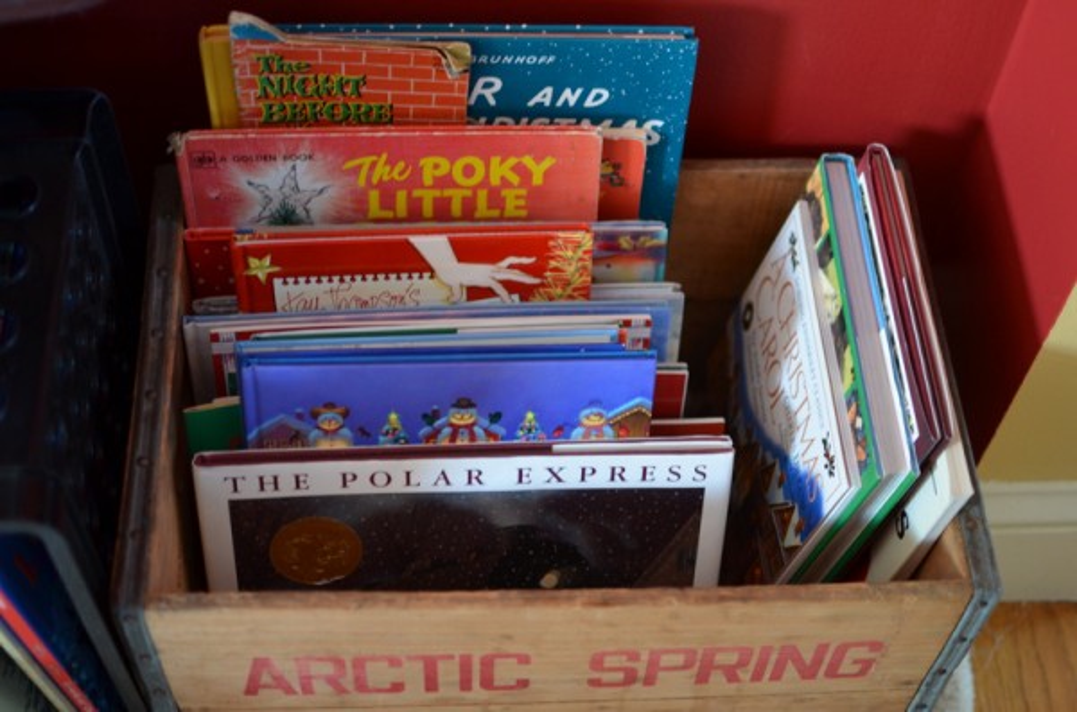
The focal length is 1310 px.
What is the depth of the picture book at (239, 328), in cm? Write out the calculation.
Edges: (185, 349), (683, 312)
True size ≈ 39.4 cm
Apparent size = √((683 − 185)² + (349 − 312)²) = 499 px
Distance from the camera = focal length × true size / apparent size = 1310 × 39.4 / 499 = 103.4 cm
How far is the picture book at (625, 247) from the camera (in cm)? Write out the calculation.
Edges: (592, 251), (667, 251)
True size ≈ 6.2 cm
Apparent size = 667 − 592 = 75 px
Distance from the camera = focal length × true size / apparent size = 1310 × 6.2 / 75 = 108.3 cm
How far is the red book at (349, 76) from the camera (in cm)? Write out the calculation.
Edges: (232, 68), (469, 68)
True size ≈ 18.5 cm
Apparent size = 469 − 232 = 237 px
Distance from the camera = focal length × true size / apparent size = 1310 × 18.5 / 237 = 102.3 cm
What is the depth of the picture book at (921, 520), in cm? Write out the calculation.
Edges: (967, 447), (867, 581)
True size ≈ 12.5 cm
Apparent size = √((967 − 867)² + (581 − 447)²) = 167 px
Distance from the camera = focal length × true size / apparent size = 1310 × 12.5 / 167 = 98.1 cm
